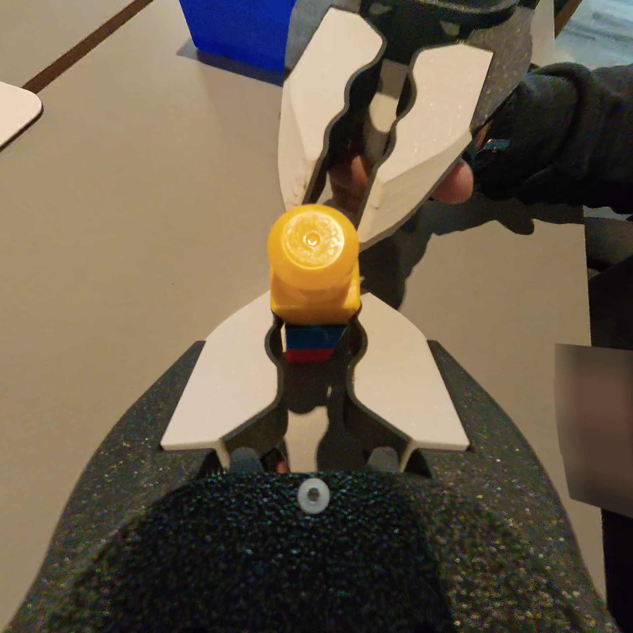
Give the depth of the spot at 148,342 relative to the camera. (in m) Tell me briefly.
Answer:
Approximately 0.20 m.
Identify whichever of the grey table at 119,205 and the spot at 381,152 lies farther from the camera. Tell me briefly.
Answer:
Probably the grey table at 119,205.
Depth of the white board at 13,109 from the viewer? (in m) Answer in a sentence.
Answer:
I'd estimate 0.26 m.
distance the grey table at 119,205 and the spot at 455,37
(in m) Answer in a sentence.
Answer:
The distance is about 0.27 m.
